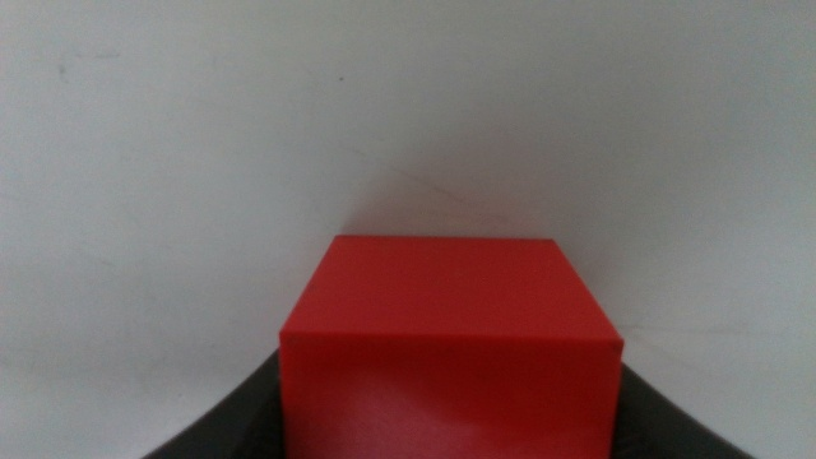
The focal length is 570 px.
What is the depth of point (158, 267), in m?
0.133
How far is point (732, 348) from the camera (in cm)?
13.8
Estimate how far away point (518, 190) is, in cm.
12.9
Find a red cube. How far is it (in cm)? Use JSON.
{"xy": [449, 333], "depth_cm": 8.8}
